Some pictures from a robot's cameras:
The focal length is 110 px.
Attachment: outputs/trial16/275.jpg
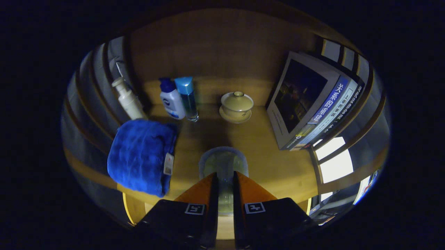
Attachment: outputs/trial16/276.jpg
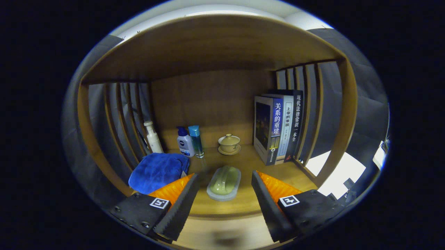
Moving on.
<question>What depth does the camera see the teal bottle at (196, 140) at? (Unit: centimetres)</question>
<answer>41.0</answer>
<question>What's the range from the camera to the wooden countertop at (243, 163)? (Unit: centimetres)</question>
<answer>38.8</answer>
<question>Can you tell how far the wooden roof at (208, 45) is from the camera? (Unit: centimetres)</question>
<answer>15.6</answer>
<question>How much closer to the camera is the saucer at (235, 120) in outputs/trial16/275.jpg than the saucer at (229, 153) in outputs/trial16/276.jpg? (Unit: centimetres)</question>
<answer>13.2</answer>
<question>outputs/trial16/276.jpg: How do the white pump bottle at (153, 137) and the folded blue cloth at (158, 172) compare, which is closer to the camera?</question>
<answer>folded blue cloth</answer>
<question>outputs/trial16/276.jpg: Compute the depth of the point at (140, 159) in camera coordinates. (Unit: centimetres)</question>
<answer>31.2</answer>
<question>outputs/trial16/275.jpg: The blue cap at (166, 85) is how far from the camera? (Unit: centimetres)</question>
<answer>22.0</answer>
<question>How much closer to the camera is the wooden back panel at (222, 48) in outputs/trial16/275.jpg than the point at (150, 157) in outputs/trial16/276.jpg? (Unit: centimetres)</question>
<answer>11.5</answer>
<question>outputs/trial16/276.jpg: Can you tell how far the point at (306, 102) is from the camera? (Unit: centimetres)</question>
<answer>25.4</answer>
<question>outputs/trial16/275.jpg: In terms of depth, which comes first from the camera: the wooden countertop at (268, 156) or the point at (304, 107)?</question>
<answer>point at (304, 107)</answer>
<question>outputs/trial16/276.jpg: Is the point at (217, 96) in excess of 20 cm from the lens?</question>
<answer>Yes.</answer>
